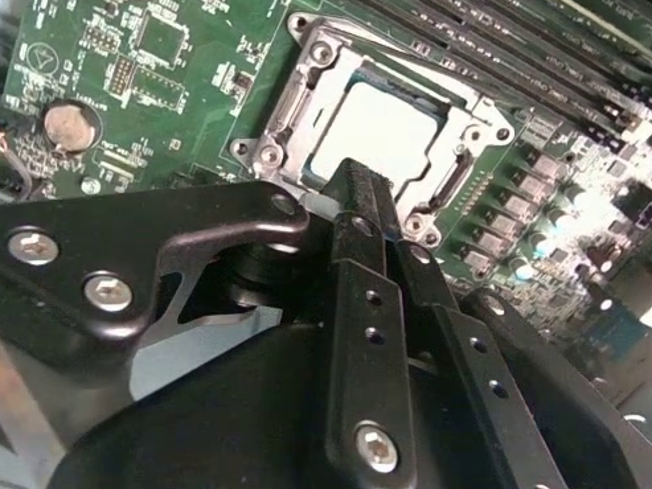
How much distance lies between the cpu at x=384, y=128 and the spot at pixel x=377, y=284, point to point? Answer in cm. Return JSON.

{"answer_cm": 12.7}

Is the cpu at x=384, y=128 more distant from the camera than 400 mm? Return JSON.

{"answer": false}

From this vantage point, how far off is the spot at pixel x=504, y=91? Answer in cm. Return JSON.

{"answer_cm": 21.0}

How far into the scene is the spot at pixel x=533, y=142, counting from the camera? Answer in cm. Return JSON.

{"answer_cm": 22.2}

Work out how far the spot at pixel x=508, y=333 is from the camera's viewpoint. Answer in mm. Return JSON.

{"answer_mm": 111}

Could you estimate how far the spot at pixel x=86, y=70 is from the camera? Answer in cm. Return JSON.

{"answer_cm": 20.7}

